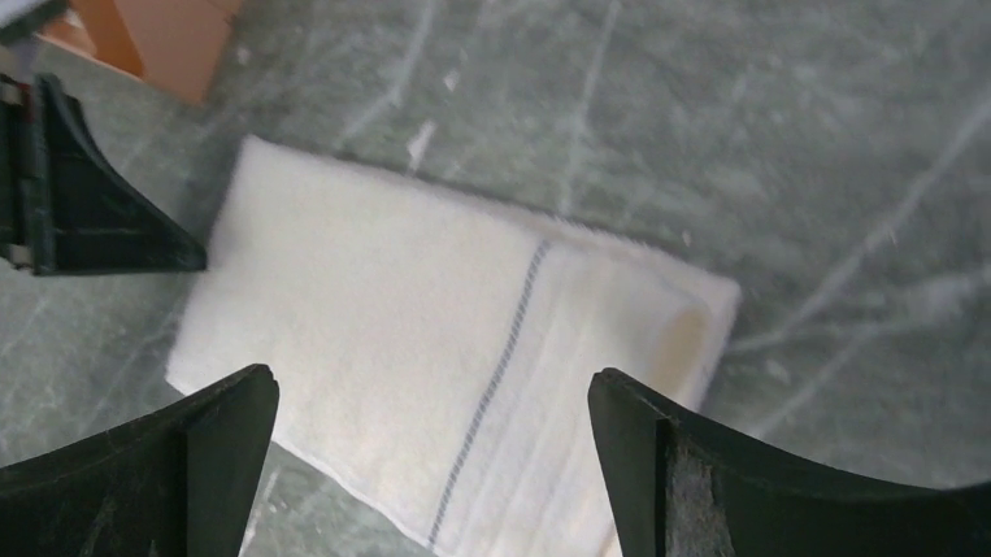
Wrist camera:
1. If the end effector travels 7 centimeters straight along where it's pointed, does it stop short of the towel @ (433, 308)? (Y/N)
Y
